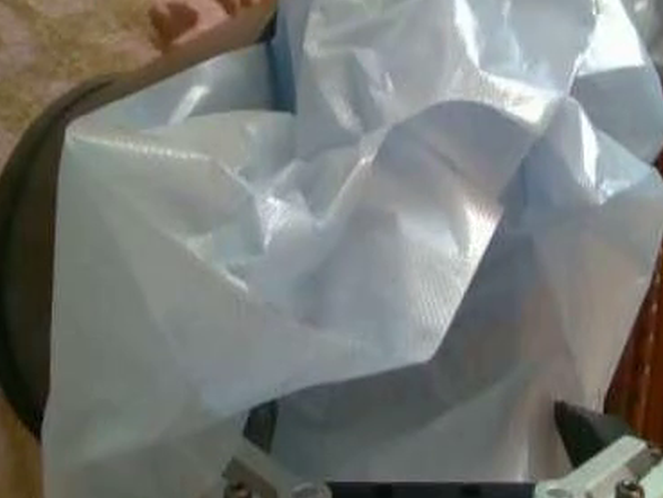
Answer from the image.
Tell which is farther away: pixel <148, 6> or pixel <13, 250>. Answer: pixel <148, 6>
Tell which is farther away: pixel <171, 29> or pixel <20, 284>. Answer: pixel <171, 29>
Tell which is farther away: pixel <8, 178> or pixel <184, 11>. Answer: pixel <184, 11>
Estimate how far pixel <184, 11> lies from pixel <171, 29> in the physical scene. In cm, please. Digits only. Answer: 1.7
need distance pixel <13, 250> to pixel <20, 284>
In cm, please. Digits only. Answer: 1.8
